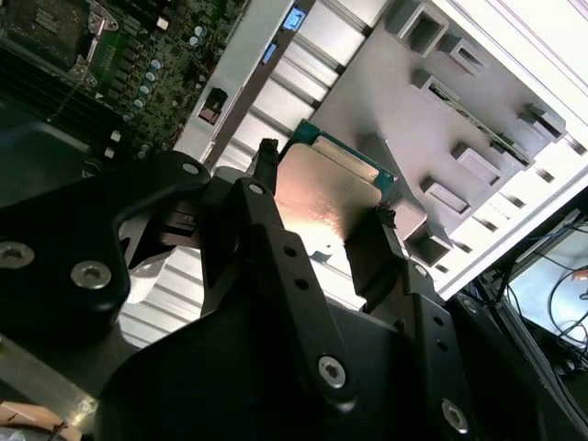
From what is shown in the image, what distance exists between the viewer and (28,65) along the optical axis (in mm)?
324

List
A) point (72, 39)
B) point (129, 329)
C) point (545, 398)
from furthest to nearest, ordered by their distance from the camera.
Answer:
point (129, 329)
point (72, 39)
point (545, 398)

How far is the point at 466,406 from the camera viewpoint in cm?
7.1

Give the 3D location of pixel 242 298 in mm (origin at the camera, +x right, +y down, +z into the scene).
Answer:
(-11, 17, 80)

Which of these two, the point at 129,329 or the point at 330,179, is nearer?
the point at 330,179

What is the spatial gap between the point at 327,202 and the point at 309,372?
9.1cm

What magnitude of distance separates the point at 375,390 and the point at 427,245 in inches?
15.22

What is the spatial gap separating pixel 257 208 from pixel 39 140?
1.091 feet

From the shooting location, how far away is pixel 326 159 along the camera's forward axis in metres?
0.135

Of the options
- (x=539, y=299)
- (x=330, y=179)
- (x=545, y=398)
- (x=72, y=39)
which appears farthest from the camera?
(x=539, y=299)

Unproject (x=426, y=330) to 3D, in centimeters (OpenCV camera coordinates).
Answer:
(3.2, 2.7, 8.7)

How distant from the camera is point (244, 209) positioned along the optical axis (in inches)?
3.85

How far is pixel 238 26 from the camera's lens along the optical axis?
0.174 m

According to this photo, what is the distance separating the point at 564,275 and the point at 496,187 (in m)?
1.302

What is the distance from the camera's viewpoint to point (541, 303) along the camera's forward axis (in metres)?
1.470

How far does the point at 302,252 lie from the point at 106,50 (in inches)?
12.76

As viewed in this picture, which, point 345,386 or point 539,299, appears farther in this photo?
point 539,299

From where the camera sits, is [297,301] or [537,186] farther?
[537,186]

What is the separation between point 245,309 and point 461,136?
361mm

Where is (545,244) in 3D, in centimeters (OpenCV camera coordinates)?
(91.7, 9.4, 130.8)

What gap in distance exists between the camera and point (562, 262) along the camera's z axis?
1346 mm

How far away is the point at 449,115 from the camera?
1.179 feet

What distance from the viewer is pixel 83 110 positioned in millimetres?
344
